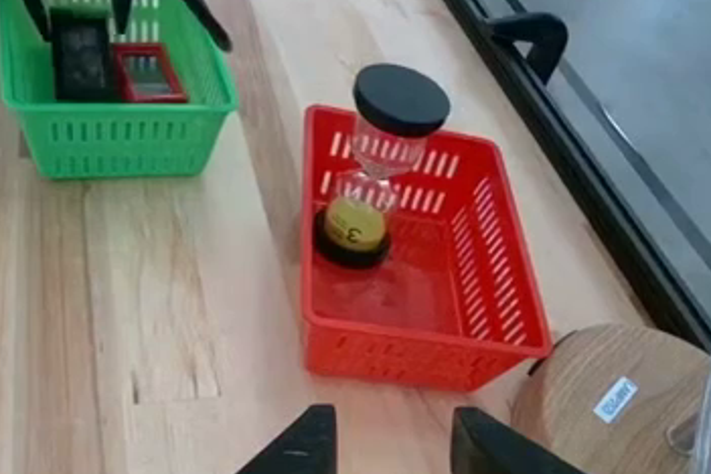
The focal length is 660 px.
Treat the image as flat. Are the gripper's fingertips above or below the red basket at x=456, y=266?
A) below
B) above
A
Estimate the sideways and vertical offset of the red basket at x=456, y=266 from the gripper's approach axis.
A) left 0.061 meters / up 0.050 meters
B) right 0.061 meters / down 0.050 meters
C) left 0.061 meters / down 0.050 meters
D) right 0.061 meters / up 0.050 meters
B
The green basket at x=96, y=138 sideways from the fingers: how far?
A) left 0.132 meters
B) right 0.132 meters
A
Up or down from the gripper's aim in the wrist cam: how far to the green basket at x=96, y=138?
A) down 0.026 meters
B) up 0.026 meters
B
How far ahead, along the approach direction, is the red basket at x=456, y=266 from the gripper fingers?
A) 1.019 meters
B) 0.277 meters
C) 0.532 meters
B
